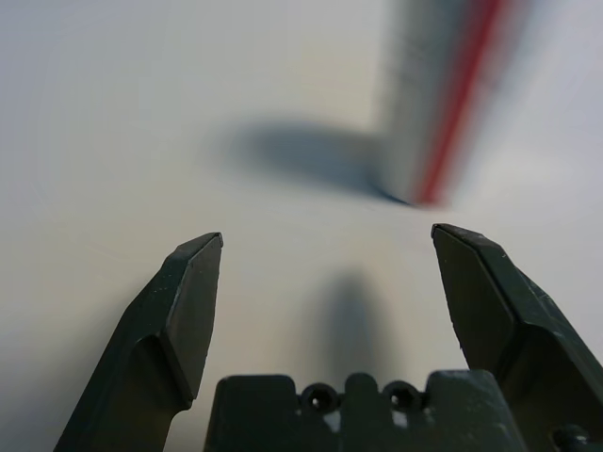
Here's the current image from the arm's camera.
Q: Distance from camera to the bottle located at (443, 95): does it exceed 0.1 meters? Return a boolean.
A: True
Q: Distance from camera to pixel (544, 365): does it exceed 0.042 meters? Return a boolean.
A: True
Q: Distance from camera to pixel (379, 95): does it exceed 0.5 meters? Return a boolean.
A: False
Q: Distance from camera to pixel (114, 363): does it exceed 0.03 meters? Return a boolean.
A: True
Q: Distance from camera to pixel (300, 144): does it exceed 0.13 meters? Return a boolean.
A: True
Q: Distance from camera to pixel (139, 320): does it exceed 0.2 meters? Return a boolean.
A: False
